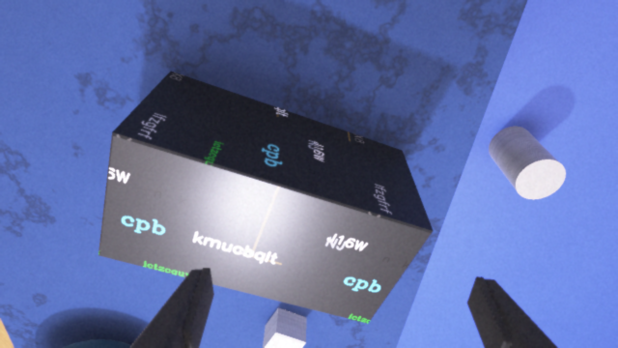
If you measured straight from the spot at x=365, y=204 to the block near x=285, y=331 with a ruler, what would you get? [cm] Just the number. 15.7
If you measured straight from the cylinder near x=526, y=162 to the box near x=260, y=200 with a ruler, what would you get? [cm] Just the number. 12.7
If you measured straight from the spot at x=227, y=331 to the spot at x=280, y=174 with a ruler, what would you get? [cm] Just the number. 20.0
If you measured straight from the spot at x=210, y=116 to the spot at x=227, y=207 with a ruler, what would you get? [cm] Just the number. 4.3
